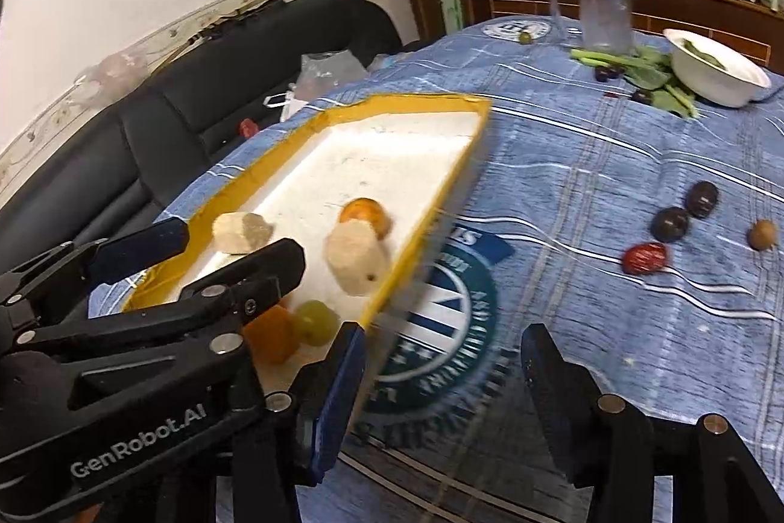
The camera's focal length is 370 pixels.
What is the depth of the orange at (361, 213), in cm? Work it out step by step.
Real span: about 3.3 cm
Endpoints: (344, 206), (391, 225)
Span in the image = sqrt((391 - 344)^2 + (225 - 206)^2) = 51 px
Depth = focal length * real span / span in the image = 370 * 3.3 / 51 = 23.9 cm
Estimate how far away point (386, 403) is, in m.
0.17
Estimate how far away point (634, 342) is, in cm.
16.5
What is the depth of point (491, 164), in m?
0.30
